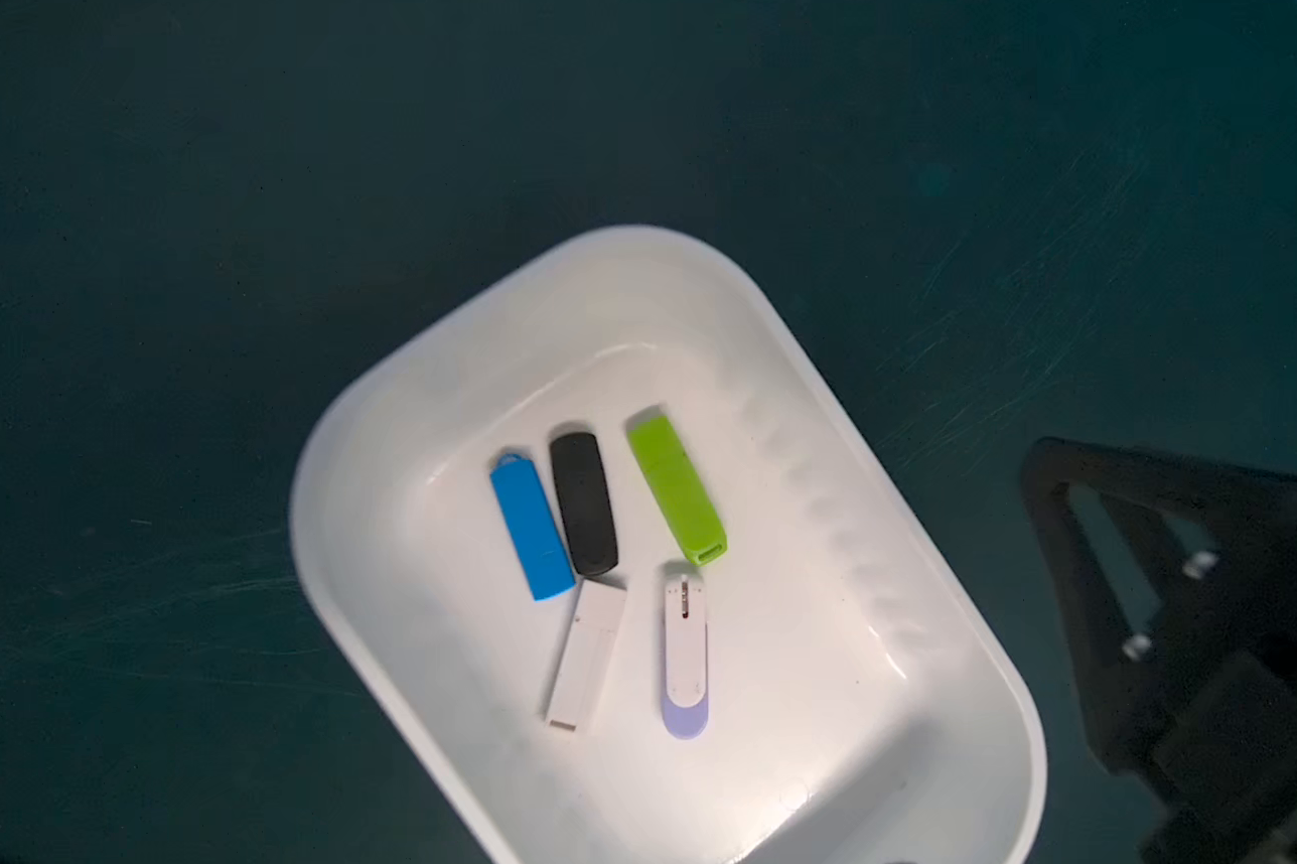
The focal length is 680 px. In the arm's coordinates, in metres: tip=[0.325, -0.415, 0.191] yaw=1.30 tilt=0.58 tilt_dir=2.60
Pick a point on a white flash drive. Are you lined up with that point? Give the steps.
White flash drive: at (683, 670)
Going straight down, the gripper lands at: (662, 650)
Error right in the picture ≈ 0.008 m
Error up in the picture ≈ -0.007 m
Picture right, in the arm's axes = (cos(yaw), sin(yaw)) = (cos(1.30), sin(1.30)) = (0.267, 0.964)
Picture up, in the arm's axes = (-sin(yaw), cos(yaw)) = (-0.964, 0.267)
Move = error right * picture right + error up * picture up = 0.008 * (0.267, 0.964) + (-0.007) * (-0.964, 0.267) = (0.009, 0.006) m
New position = tip + move = (0.325, -0.415) + (0.009, 0.006) = (0.334, -0.409) m
Distance to move = sqrt(0.009^2 + 0.006^2) = 0.011 m
Lined up (within 0.02 m)? 0.011 < 0.02, so yes
